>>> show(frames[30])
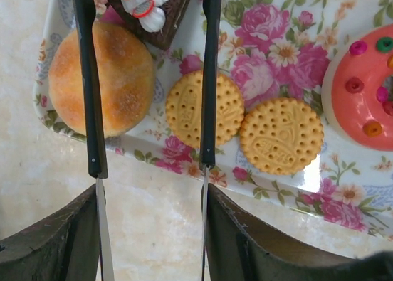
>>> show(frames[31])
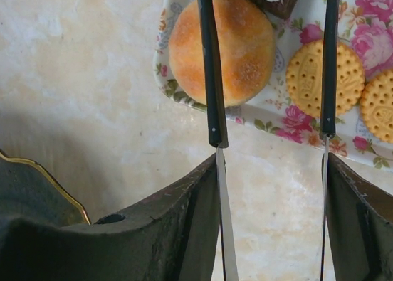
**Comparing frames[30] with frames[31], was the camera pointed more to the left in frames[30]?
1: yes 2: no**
2

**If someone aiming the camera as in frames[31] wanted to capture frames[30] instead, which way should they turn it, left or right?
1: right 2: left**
1

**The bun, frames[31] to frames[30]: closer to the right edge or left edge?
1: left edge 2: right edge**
1

